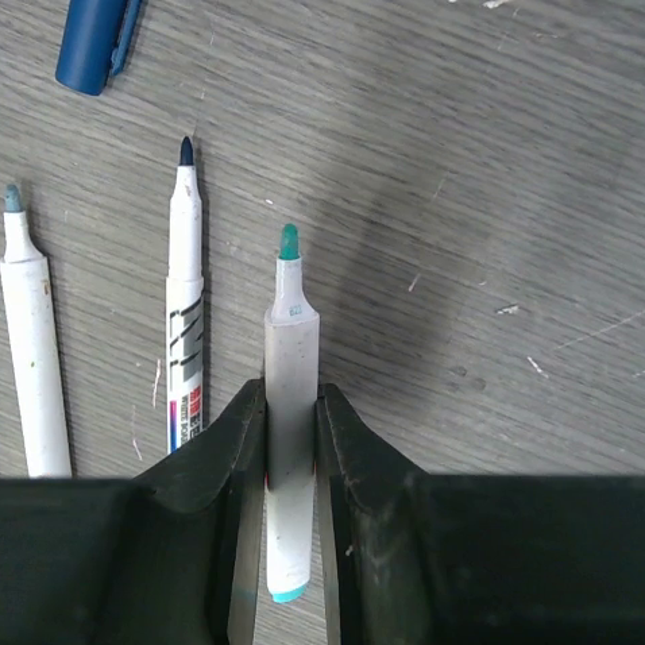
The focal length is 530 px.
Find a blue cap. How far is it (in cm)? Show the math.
Position in the image: (100, 26)
Edge pixels: (64, 36), (127, 50)
Apparent span = √((127 - 64)² + (50 - 36)²) = 65 px
True span ≈ 1.4 cm
Depth = focal length · true span / apparent span = 530 · 1.4 / 65 = 11.4 cm
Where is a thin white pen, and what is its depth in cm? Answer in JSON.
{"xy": [26, 279], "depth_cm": 14.8}
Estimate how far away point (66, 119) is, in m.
0.139
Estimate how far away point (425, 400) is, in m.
0.151
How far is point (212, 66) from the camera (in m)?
0.129
